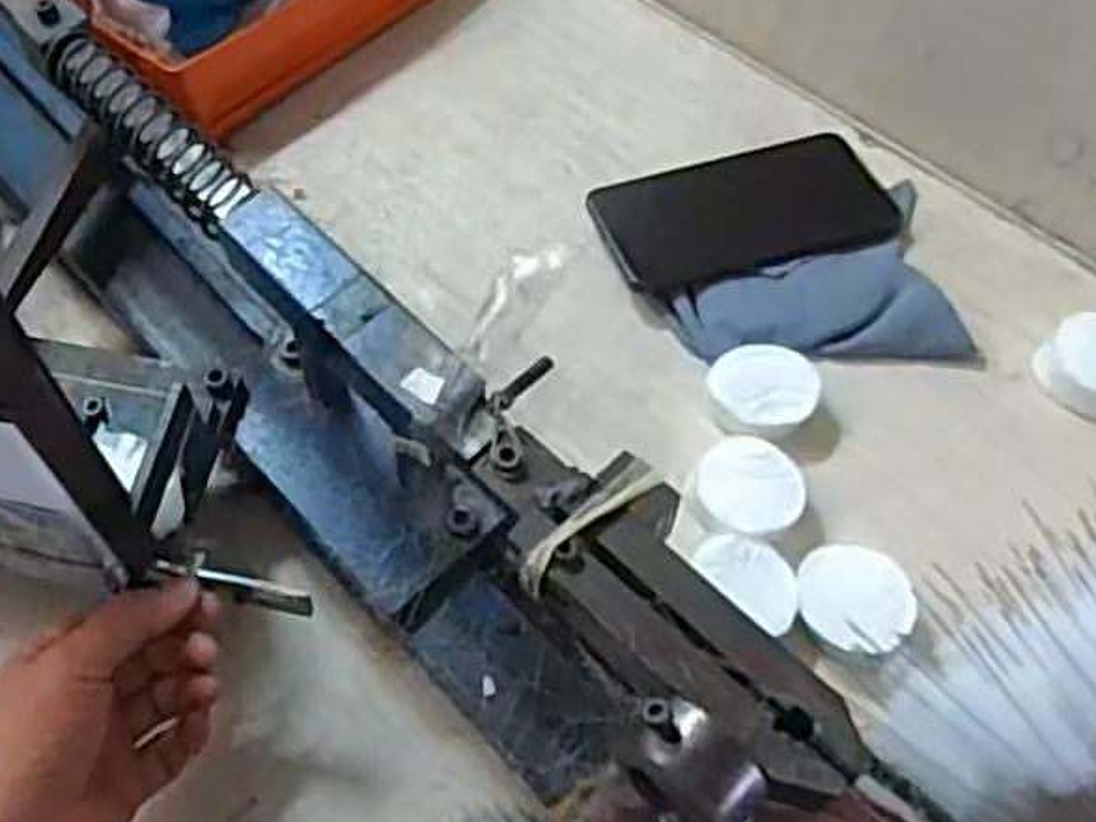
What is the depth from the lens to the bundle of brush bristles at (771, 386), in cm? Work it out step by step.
Edges: (707, 392), (823, 392)
Actual size across the view ~ 5.7 cm
Size in pixels = 823 - 707 = 116 px
Focal length ~ 1070 px
Distance = focal length * actual size / size in pixels = 1070 * 5.7 / 116 = 52.6 cm
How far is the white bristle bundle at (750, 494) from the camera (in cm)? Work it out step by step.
Edges: (693, 487), (806, 487)
Actual size across the view ~ 5.2 cm
Size in pixels = 806 - 693 = 113 px
Distance = focal length * actual size / size in pixels = 1070 * 5.2 / 113 = 49.2 cm
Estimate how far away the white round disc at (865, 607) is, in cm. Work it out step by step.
Edges: (797, 602), (918, 602)
Actual size across the view ~ 5.3 cm
Size in pixels = 918 - 797 = 121 px
Distance = focal length * actual size / size in pixels = 1070 * 5.3 / 121 = 46.9 cm
